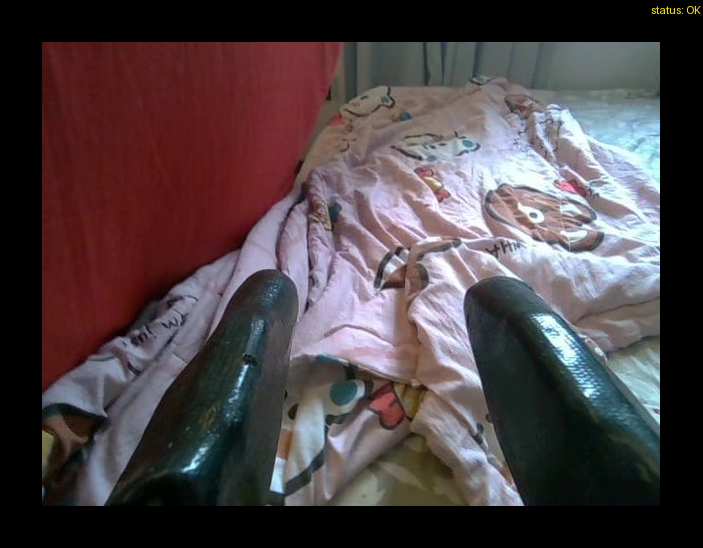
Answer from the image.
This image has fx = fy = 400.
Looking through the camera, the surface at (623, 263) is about 517 millimeters away.
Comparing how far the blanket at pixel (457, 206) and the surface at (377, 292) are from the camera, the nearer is the surface at (377, 292).
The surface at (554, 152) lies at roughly 896 millimeters from the camera.
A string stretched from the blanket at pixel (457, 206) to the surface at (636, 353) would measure 378 millimeters.
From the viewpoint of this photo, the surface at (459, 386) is 369 millimeters away.
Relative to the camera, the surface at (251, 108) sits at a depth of 452 millimeters.
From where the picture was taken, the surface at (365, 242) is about 640 millimeters away.
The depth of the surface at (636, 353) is 478 millimeters.
